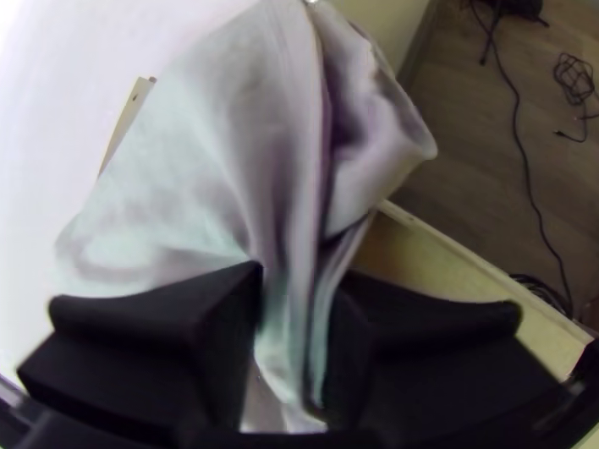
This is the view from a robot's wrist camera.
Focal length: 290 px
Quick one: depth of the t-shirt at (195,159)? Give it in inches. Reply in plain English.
The camera sees the t-shirt at (195,159) at a depth of 4.8 in.
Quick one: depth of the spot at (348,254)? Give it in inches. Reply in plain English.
The camera sees the spot at (348,254) at a depth of 3.4 in.
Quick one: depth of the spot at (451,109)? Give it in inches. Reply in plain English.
The camera sees the spot at (451,109) at a depth of 32.9 in.
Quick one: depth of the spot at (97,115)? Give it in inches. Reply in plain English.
The camera sees the spot at (97,115) at a depth of 10.1 in.
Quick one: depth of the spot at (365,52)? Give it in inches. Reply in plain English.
The camera sees the spot at (365,52) at a depth of 3.4 in.
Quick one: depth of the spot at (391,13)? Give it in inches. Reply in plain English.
The camera sees the spot at (391,13) at a depth of 24.3 in.
